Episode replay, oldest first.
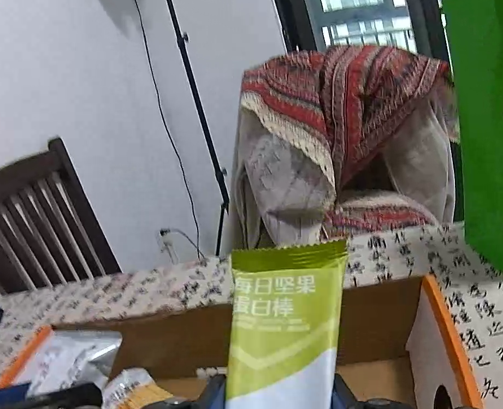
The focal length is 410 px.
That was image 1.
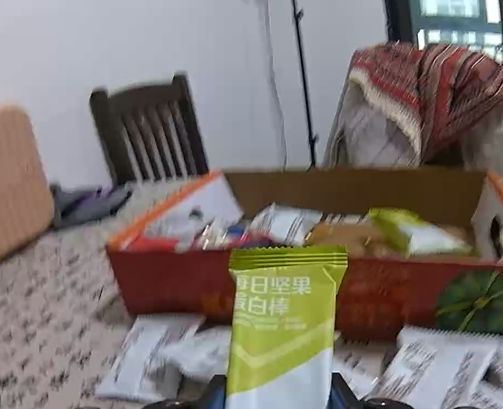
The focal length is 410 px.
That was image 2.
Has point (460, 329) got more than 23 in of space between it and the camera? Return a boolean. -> False
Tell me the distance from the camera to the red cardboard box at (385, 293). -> ~9.6 in
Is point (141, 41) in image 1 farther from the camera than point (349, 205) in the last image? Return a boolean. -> True
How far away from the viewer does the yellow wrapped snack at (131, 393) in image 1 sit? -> ~11.3 in
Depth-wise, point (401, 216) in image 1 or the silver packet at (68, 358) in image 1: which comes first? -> The silver packet at (68, 358) in image 1
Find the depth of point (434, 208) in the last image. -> ~16.9 in
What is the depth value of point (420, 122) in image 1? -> ~36.8 in
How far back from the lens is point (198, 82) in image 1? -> ~62.2 in
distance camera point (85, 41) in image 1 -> ~51.1 in
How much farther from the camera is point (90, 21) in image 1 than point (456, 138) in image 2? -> 12.1 in
